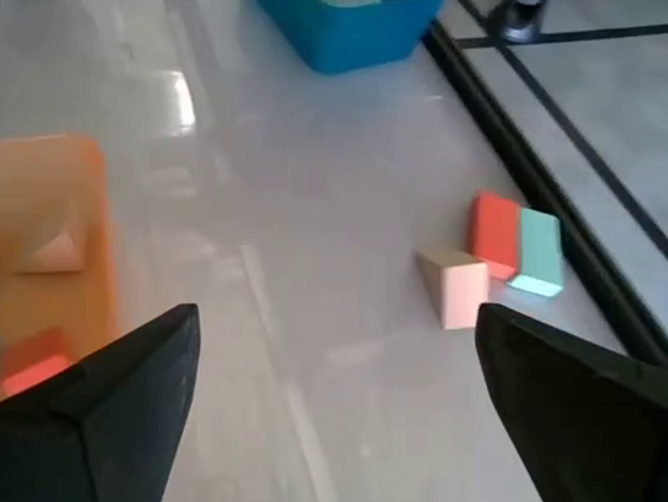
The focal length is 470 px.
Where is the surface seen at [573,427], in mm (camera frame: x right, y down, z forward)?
(38, 28, 79)

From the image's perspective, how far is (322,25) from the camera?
37.5cm

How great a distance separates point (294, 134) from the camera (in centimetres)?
37.1

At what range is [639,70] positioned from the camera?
213.1 cm

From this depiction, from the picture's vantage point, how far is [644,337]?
1.044 ft

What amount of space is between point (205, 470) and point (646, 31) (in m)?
2.85

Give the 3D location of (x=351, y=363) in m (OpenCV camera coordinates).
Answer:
(0.010, 0.066, 0.279)

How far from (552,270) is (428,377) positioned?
0.12m

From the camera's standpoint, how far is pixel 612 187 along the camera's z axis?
1.69 m

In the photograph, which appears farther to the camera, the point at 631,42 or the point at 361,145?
the point at 631,42

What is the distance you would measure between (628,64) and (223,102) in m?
2.33

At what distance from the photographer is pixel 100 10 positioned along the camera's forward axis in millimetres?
408

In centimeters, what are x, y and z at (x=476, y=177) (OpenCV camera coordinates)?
(11.1, -5.8, 38.5)

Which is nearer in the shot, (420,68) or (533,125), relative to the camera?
(420,68)

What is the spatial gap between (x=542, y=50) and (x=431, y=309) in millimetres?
2144

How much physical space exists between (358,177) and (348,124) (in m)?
0.06

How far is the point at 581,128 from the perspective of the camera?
1829 millimetres

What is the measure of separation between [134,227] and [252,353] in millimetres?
116

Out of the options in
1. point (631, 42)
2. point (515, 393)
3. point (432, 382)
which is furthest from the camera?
point (631, 42)

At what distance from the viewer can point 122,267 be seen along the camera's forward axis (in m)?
0.28

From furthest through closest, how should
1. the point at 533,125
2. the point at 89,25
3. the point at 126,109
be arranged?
the point at 533,125 > the point at 89,25 > the point at 126,109

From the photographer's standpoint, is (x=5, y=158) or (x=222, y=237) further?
(x=222, y=237)

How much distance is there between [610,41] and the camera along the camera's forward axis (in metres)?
2.22
